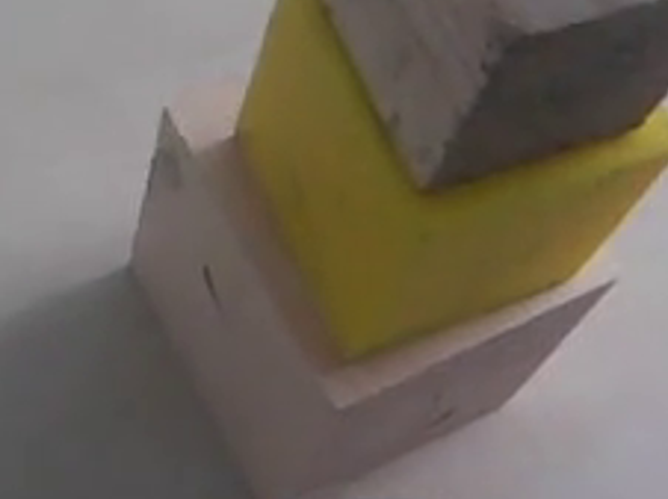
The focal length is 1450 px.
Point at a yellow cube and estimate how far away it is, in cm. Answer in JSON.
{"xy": [400, 264], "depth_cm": 26.7}
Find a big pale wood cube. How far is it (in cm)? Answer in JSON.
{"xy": [308, 420], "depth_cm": 31.7}
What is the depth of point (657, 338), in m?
0.42
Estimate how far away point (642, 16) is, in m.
0.23
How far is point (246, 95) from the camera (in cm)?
30.8
